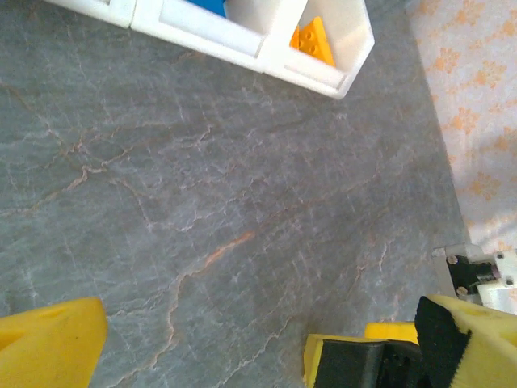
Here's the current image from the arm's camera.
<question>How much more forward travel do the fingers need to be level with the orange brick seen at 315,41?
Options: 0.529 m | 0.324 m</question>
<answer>0.324 m</answer>
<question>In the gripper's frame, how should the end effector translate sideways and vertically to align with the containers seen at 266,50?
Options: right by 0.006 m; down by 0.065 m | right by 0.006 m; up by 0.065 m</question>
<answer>right by 0.006 m; up by 0.065 m</answer>
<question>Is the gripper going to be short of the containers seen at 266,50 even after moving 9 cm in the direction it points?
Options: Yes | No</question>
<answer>Yes</answer>
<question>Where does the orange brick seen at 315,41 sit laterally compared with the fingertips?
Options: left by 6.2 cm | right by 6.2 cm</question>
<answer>right by 6.2 cm</answer>
